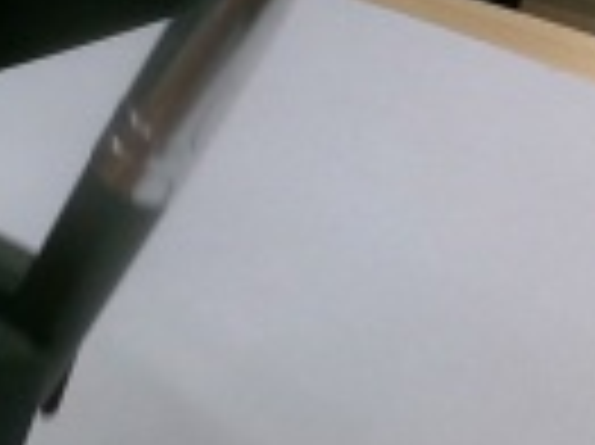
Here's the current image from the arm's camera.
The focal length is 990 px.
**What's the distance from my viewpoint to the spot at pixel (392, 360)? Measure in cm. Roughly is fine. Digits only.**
32

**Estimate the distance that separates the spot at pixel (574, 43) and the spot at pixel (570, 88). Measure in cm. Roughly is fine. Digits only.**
11

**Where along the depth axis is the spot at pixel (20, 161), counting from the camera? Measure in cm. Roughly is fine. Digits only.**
43

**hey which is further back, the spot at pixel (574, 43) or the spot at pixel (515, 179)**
spot at pixel (574, 43)

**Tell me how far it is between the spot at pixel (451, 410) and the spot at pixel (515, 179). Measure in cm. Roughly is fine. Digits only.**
14

